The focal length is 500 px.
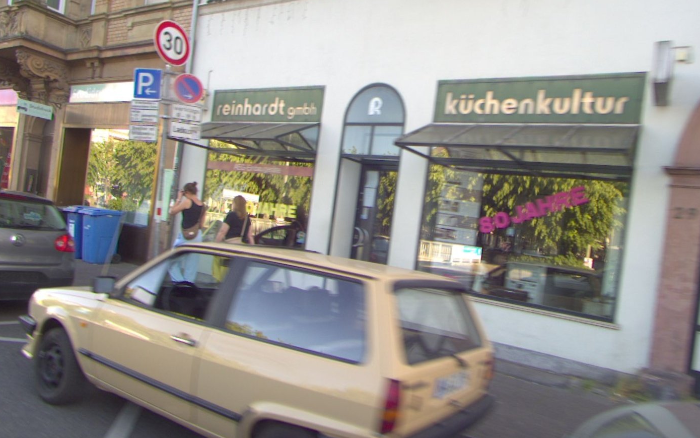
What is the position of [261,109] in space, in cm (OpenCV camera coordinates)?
(-156, -187, 908)

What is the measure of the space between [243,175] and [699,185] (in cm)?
775

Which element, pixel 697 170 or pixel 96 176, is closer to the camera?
pixel 697 170

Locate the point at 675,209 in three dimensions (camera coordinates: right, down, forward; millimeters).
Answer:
(3607, -101, 5238)

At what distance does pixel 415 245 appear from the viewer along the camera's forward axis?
23.3 ft

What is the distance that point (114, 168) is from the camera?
1258 centimetres

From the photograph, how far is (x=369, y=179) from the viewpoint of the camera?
847cm

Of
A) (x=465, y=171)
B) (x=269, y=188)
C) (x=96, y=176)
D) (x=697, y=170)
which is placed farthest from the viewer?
(x=96, y=176)

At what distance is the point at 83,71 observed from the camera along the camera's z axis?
41.5 ft

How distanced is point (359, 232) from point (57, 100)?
9157 millimetres

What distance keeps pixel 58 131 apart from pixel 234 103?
606 centimetres

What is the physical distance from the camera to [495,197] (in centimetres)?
1403

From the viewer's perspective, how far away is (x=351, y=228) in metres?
8.42

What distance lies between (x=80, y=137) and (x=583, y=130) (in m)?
12.0

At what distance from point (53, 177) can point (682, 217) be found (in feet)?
44.0

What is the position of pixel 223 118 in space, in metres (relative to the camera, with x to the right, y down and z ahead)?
(-2.34, -1.81, 9.60)

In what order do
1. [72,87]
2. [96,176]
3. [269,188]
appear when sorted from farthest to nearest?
[96,176] > [72,87] > [269,188]

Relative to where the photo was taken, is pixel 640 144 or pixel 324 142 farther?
pixel 324 142

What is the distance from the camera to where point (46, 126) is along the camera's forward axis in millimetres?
14146

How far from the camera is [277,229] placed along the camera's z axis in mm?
11131

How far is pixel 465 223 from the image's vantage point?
7.11 metres

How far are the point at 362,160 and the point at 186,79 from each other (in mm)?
2918

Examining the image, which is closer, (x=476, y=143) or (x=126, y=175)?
(x=476, y=143)
